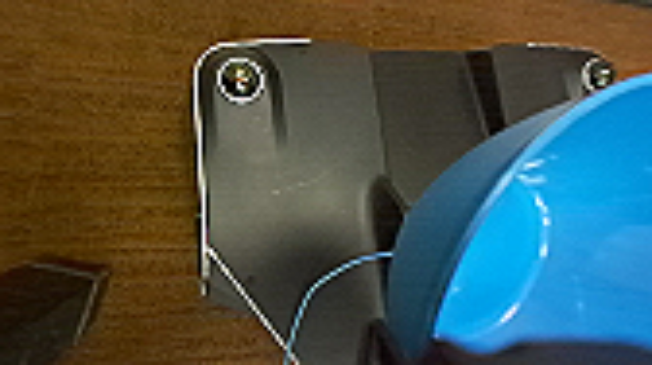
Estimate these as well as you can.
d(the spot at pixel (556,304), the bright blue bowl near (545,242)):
3cm
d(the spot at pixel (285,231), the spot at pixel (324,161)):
10cm
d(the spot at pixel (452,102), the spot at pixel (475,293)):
42cm
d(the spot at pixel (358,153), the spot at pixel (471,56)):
27cm
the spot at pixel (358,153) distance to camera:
45cm
